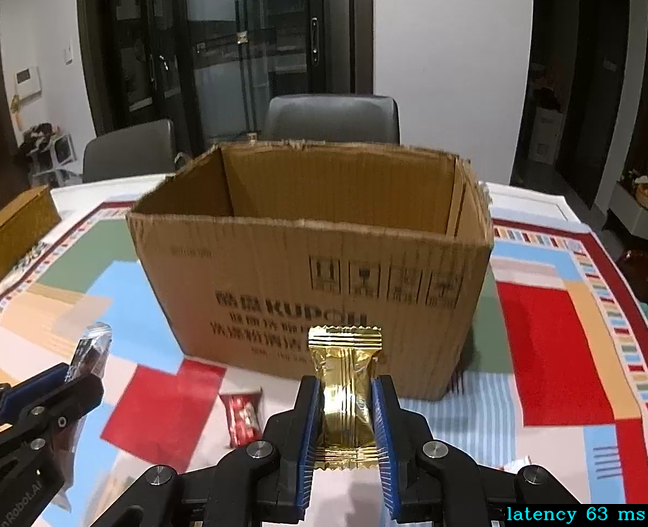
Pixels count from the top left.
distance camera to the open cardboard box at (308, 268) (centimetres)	18.2
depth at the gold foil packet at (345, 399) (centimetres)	10.6
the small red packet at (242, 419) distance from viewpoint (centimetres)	22.0
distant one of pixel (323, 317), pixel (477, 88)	pixel (477, 88)
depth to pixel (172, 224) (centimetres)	19.0
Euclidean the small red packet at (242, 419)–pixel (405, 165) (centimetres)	24.0
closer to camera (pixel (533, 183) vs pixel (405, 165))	pixel (405, 165)
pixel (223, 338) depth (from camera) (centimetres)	24.9
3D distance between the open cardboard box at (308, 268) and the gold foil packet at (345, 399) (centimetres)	8.9
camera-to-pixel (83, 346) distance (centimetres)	14.3
